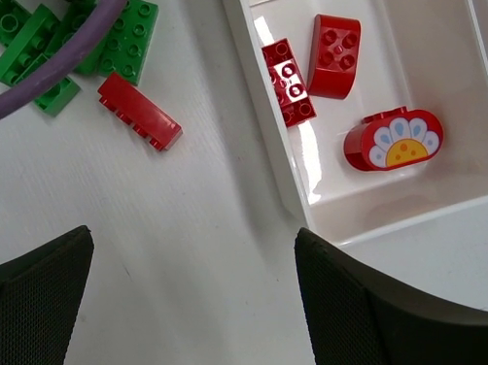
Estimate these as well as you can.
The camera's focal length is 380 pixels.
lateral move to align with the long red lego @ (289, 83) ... right 6.6 cm
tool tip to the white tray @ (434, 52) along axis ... 17.7 cm
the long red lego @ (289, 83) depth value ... 28.6 cm
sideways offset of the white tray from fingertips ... right 17.2 cm
